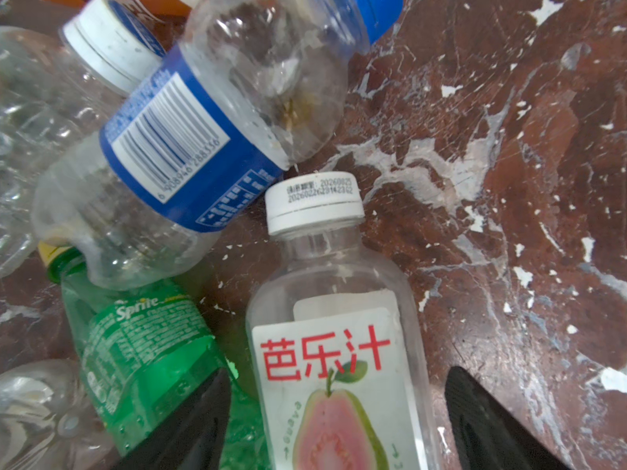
How broad is the white cap located at (317, 198)? Tell me briefly. Answer: Approximately 1.7cm.
From this vantage point, how far off is the white cap located at (317, 198)? Tell me briefly. Answer: Roughly 9.4cm from the viewpoint.
i need the depth for the green bottle
Tell me briefly. Answer: 10.6cm, roughly.
Along whichever side is longest, how long is the white cap located at (317, 198)? Tell me briefly. Answer: It's 3.6cm long.
